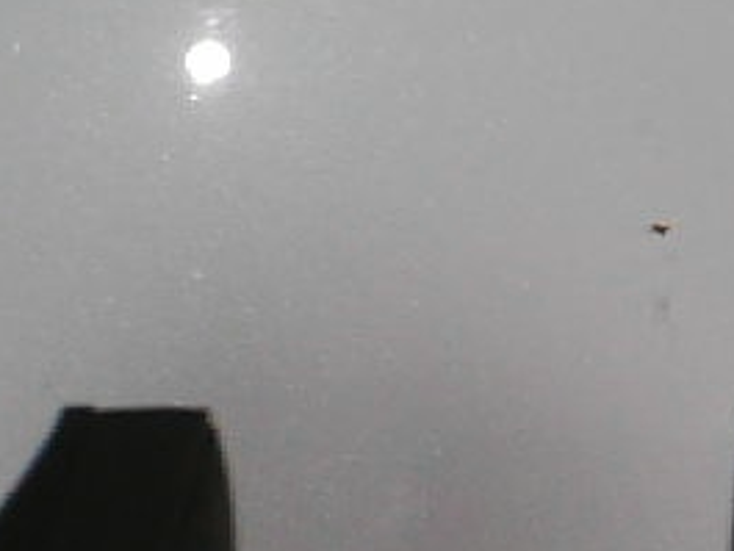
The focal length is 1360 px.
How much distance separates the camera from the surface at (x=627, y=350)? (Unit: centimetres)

It's roughly 32.4cm from the lens.

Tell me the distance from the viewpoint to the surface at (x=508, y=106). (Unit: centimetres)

Somewhere near 35.1cm.

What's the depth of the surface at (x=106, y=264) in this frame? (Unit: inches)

Approximately 13.6in.

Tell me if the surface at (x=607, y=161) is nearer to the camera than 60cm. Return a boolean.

True

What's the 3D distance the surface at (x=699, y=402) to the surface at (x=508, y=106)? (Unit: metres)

Roughly 0.090m.

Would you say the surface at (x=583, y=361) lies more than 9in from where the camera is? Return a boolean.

True

